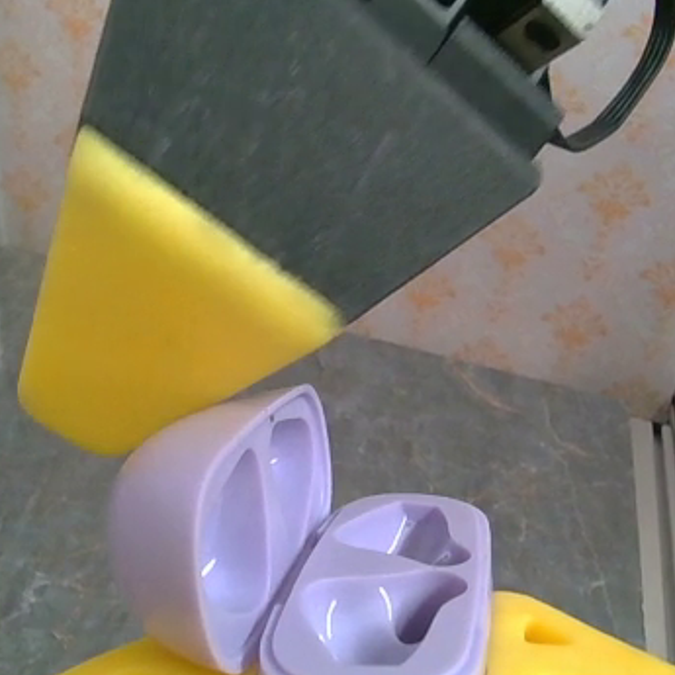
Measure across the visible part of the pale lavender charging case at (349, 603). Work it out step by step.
Physical span ≈ 3.3 cm
Endpoints: (132, 603), (490, 603)
Apparent span = 490 − 132 = 358 px
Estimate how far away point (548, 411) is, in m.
0.632
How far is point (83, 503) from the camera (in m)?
0.472
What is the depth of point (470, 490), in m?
0.534
